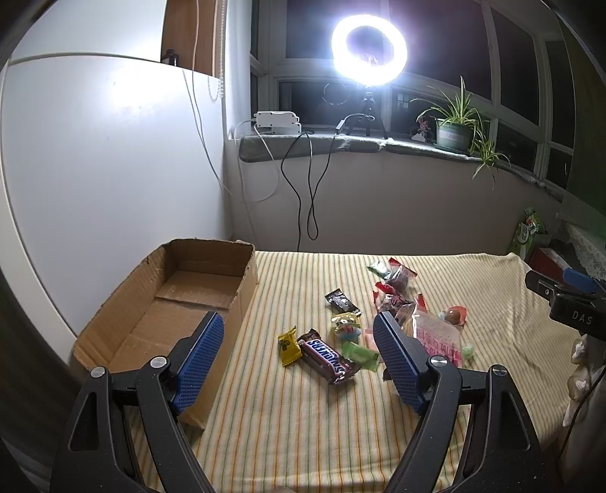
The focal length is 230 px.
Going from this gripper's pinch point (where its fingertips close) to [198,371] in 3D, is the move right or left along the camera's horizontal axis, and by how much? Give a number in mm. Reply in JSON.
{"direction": "left", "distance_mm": 40}

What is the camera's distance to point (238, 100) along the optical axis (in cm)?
66.9

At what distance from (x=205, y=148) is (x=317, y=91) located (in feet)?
3.358

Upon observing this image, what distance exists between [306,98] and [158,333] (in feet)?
4.654

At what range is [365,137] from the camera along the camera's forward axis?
654mm

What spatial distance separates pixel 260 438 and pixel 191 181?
501 millimetres

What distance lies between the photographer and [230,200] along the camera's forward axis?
2.353ft

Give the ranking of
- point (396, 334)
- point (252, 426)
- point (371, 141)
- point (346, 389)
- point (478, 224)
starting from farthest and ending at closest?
point (478, 224)
point (371, 141)
point (346, 389)
point (252, 426)
point (396, 334)

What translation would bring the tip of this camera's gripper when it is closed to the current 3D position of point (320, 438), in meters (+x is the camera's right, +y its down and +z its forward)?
(0.021, 0.138, 0.034)

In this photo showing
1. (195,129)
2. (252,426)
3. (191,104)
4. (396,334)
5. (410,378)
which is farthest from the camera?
(195,129)

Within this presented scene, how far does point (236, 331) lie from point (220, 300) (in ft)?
0.244

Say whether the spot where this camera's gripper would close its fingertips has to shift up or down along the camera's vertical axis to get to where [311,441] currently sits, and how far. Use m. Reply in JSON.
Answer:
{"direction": "down", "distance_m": 0.139}

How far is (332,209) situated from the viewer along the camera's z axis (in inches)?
27.89

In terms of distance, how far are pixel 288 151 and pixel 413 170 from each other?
0.385m

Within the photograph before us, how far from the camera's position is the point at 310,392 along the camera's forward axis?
8.26 inches

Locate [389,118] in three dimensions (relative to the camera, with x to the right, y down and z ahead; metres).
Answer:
(0.543, -0.801, 1.154)

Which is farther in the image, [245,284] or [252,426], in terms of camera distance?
[245,284]

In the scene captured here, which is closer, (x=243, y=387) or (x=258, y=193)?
(x=243, y=387)

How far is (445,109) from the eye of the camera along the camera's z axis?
1060mm

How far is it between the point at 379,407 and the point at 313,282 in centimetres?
21.7

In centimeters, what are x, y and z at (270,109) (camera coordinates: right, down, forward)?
(-16.2, -82.8, 117.2)

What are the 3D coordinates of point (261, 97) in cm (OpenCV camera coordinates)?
(-20.8, -88.0, 110.9)

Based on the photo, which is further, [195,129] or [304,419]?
[195,129]

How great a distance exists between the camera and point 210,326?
0.319 feet

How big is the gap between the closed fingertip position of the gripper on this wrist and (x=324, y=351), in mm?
132

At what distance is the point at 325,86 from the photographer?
1.138 meters

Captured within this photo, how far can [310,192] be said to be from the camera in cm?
68.9
